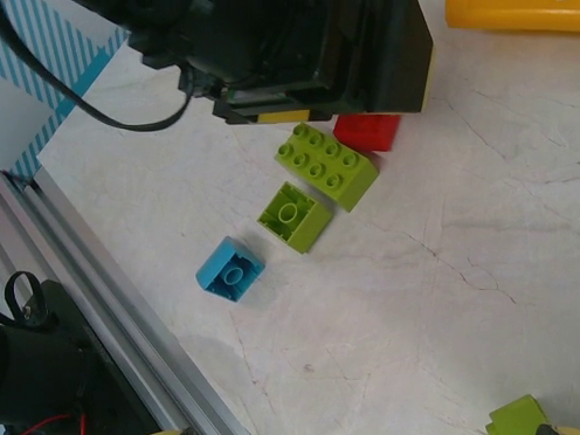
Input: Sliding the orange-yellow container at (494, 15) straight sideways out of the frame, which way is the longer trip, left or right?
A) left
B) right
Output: A
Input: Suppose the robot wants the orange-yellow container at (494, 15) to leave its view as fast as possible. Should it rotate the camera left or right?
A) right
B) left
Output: B
